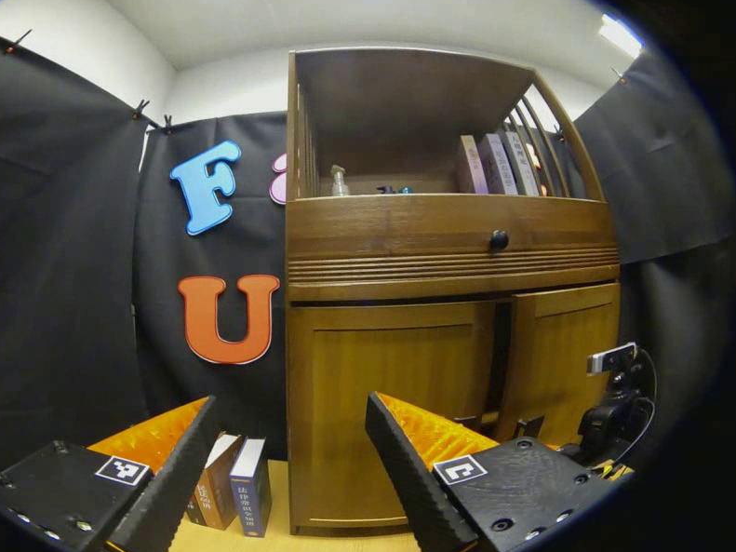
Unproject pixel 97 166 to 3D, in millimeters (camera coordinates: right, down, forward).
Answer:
(-725, -353, 510)

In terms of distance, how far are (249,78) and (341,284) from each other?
64.74 inches

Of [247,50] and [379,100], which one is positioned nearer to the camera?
[379,100]

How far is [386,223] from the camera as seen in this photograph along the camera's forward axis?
0.371 metres

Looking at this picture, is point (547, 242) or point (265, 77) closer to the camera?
point (547, 242)

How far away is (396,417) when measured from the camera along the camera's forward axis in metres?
0.121

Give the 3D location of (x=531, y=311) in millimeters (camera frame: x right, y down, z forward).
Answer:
(227, 54, 362)

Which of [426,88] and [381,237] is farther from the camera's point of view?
[426,88]

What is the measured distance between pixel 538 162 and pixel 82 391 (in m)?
1.364

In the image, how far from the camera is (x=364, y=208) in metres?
0.372

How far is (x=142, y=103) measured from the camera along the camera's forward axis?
24.66 inches

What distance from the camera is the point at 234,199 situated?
0.831 meters

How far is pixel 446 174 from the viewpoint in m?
0.827

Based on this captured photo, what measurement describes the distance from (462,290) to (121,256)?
33.38 inches

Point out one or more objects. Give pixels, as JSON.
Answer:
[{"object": "black cloth wall", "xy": [6, 283]}]

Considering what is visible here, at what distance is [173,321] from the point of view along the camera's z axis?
2.412 ft

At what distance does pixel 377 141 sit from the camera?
31.52 inches

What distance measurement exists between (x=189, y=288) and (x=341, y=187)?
552 millimetres
